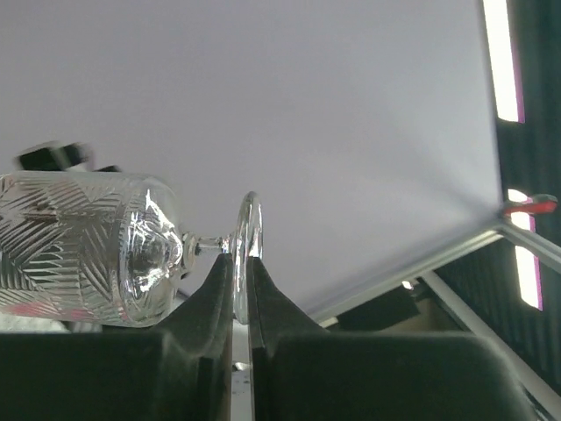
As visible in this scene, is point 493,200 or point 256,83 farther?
point 493,200

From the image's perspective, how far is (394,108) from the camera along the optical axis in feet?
2.534

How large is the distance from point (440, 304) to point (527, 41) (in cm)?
333.7

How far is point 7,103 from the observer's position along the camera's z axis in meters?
0.582

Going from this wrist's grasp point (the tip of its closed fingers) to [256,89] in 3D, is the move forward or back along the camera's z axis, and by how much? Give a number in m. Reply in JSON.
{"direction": "forward", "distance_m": 0.536}

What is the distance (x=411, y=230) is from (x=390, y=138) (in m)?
0.241

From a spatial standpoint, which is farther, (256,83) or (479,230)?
(479,230)

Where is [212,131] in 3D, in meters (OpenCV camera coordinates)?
(-0.128, -0.147, 0.694)

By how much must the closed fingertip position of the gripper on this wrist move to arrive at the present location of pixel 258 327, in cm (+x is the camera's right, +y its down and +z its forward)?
(1.0, 0.5, -6.8)

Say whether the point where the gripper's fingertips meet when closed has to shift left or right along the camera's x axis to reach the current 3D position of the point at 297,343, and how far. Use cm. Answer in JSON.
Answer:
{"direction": "right", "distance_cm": 1.7}

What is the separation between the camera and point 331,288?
0.926m

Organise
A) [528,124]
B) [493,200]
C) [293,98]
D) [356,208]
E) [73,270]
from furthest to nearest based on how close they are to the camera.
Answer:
[528,124], [493,200], [356,208], [293,98], [73,270]

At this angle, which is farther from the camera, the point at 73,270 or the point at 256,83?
the point at 256,83

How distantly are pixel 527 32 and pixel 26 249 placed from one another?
130.70 inches

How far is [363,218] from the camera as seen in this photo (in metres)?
0.866

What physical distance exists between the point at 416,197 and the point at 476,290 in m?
4.410

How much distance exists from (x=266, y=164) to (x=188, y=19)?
0.290 metres

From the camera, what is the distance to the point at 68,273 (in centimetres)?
13.4

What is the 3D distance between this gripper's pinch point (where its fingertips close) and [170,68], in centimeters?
57.7

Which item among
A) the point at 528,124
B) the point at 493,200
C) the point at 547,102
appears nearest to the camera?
the point at 493,200

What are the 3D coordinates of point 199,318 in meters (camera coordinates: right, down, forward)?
(-0.018, 0.024, 0.083)

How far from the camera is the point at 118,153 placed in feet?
2.173

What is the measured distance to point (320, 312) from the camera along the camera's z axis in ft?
3.000

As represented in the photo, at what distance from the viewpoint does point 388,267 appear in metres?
0.945

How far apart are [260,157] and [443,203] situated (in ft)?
1.495

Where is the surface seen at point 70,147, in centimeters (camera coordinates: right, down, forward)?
(-22.7, -6.8, 38.8)

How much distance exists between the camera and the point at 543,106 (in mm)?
2791
